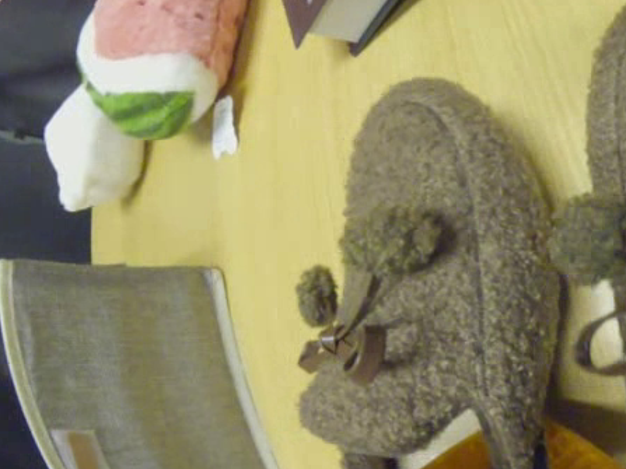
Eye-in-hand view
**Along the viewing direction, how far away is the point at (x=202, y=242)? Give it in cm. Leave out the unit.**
36.6

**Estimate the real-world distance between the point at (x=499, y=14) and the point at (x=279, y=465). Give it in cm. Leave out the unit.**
35.2

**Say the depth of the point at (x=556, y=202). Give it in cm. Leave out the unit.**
15.5

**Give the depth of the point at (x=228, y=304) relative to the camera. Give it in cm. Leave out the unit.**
32.9

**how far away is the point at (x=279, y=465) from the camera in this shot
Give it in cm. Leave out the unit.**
29.1

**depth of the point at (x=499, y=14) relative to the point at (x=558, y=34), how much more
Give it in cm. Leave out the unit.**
2.5

